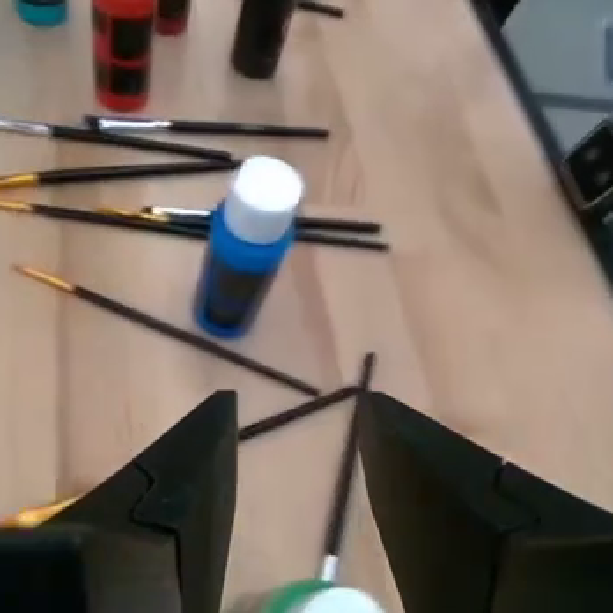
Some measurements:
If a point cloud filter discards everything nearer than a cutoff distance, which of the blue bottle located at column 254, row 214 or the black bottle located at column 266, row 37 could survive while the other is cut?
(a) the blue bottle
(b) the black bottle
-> (b) the black bottle
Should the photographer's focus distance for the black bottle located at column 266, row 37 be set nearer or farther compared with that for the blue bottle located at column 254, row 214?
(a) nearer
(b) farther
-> (b) farther
